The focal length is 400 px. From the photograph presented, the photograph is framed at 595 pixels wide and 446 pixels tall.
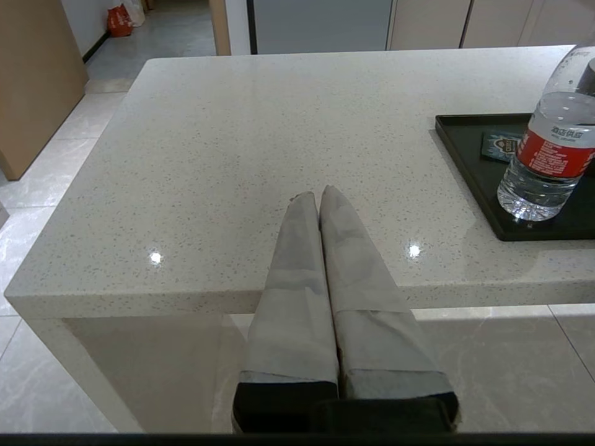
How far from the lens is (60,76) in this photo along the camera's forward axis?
2434 millimetres

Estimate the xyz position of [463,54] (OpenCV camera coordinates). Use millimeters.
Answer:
(331, -335, 806)

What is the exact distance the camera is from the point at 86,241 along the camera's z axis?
1.347 feet

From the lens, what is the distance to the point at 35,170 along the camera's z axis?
6.575 ft

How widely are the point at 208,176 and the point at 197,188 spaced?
27 millimetres

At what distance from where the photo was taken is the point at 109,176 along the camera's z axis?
49.8cm

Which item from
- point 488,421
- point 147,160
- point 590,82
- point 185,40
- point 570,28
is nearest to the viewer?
point 590,82

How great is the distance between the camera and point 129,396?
0.55m

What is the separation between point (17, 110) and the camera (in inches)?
76.55

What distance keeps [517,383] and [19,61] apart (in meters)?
2.59

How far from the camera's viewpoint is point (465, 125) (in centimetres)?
59.3

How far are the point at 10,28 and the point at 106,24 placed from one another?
194.6 centimetres

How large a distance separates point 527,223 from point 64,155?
7.511 feet

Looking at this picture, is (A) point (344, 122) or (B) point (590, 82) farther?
(A) point (344, 122)

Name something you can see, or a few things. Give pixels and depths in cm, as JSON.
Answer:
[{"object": "bottle", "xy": [572, 118], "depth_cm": 36.0}]

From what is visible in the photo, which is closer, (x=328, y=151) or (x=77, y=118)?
(x=328, y=151)

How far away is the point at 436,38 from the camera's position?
77.00 inches

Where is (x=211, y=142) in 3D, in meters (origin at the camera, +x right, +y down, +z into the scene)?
(-0.124, -0.115, 0.567)
